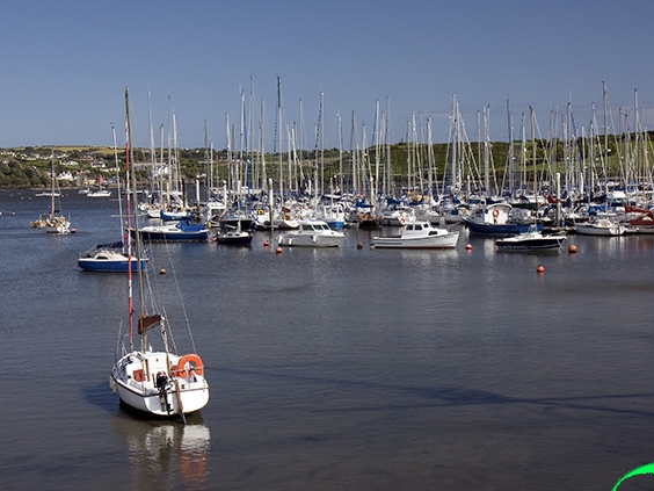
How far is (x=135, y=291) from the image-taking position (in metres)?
47.4

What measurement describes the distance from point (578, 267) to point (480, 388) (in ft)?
112

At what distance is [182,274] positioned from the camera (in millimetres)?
56584

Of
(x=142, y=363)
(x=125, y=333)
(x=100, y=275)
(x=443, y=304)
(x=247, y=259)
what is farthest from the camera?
(x=247, y=259)

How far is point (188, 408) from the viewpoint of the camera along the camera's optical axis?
886 inches

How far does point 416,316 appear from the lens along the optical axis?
130 ft

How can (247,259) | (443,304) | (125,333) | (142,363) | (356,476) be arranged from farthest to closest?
(247,259) → (443,304) → (125,333) → (142,363) → (356,476)

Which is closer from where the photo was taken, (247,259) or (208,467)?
(208,467)

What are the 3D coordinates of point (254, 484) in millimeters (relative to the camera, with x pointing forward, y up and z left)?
(18830, -4918, 1492)

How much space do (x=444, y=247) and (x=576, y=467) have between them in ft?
165

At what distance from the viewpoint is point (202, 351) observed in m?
32.1

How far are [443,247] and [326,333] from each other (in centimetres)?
3552

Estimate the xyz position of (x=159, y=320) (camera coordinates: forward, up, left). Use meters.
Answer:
(25.23, -2.09, 4.64)

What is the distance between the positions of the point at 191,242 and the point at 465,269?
29.8m

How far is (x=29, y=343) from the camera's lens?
110 feet

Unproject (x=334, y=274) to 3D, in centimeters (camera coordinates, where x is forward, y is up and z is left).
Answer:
(5582, -176, -45)

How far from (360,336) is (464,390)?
906 centimetres

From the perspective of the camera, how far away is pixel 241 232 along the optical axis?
7632 centimetres

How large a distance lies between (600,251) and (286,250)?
23.4 metres

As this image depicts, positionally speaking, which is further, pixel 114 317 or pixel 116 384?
pixel 114 317

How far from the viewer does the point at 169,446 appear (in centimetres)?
2117

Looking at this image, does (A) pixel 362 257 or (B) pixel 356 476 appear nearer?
(B) pixel 356 476

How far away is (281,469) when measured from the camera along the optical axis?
19.6 metres
